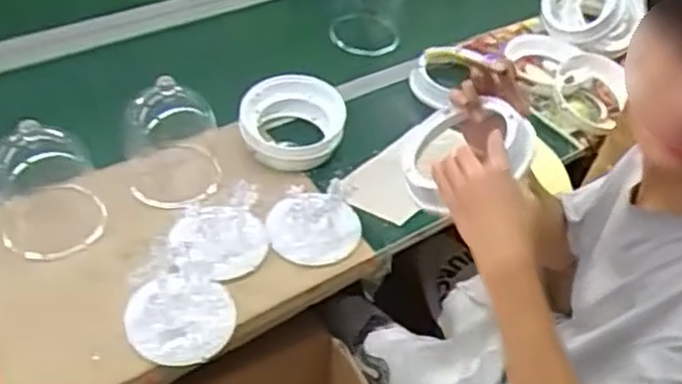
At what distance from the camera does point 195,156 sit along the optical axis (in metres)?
1.127

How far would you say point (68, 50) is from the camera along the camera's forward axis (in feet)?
4.363

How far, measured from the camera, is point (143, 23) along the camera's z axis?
1404 millimetres

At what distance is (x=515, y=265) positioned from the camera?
0.685 m

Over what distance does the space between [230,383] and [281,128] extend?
1.527ft

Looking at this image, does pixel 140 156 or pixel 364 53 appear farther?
pixel 364 53

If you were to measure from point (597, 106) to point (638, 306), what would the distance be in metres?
0.607

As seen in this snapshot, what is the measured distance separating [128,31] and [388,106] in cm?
52.5

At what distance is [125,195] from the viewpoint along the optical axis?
108.0cm

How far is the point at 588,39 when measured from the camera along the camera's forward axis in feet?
4.277

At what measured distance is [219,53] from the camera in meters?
1.403

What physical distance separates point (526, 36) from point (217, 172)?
0.634 m

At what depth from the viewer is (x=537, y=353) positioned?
2.286ft

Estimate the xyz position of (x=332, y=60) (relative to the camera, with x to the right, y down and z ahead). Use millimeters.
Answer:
(-17, -255, 1405)

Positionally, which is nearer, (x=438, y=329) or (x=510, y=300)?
(x=510, y=300)

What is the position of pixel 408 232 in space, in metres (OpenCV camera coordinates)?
(0.099, 0.059, 1.050)

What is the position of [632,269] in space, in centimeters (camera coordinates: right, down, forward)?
(31.3, 8.4, 77.6)

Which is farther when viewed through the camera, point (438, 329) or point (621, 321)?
point (438, 329)

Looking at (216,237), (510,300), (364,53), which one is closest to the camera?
(510,300)

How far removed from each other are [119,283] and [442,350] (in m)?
0.476

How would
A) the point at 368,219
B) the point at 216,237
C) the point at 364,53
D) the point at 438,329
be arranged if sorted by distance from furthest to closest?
the point at 364,53 > the point at 438,329 > the point at 368,219 > the point at 216,237

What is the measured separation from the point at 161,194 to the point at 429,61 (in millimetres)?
519

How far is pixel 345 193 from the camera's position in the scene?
3.177 feet
